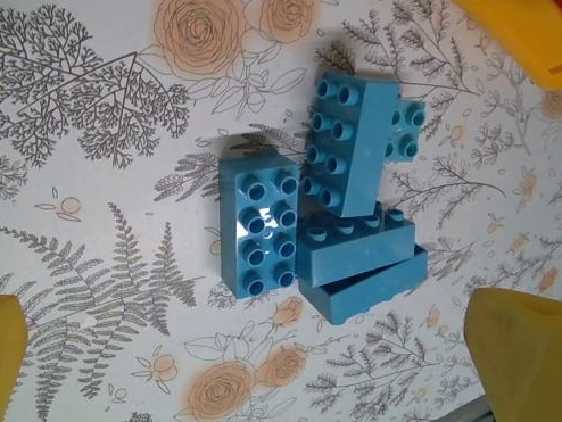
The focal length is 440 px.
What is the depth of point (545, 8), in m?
0.200
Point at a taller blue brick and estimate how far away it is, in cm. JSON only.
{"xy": [258, 185], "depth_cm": 19.4}
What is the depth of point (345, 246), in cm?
20.9
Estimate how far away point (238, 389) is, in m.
0.250
